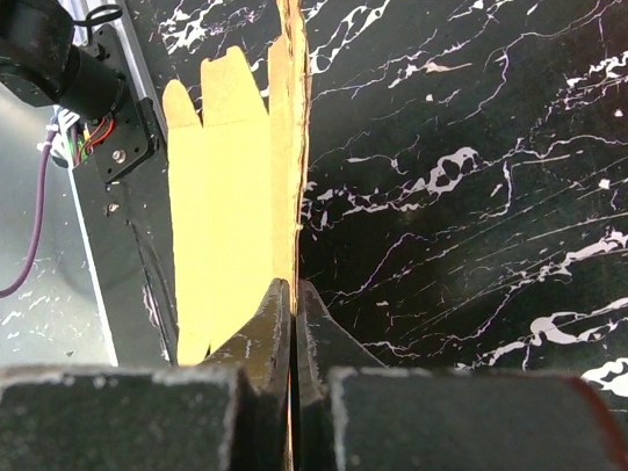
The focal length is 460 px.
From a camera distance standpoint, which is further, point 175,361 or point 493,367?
point 175,361

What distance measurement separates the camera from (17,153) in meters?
0.562

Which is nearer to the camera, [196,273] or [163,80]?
[196,273]

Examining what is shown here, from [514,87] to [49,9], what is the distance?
394mm

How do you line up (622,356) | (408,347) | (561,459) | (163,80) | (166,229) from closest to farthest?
(561,459)
(622,356)
(408,347)
(166,229)
(163,80)

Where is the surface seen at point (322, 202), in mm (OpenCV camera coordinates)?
(6, -27, 375)

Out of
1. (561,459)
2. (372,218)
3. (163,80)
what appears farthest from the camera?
(163,80)

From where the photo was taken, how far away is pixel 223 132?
29.1 centimetres

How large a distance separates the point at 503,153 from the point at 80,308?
0.418 meters

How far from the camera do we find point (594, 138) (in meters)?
0.303

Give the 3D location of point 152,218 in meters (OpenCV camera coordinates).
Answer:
(-0.160, -0.017, 0.445)

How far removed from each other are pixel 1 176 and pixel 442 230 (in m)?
0.553

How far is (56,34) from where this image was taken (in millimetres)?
395

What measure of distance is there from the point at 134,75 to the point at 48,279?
243mm

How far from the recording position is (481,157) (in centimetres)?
33.1

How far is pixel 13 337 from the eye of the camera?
0.491m

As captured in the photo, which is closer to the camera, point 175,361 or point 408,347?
point 408,347

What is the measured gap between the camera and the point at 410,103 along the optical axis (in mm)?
362

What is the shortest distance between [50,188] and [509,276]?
493 millimetres

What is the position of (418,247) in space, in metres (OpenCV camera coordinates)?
(0.076, 0.009, 0.336)

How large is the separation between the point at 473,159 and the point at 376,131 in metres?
0.080

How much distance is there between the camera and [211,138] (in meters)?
0.296

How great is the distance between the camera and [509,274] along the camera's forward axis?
1.010 feet
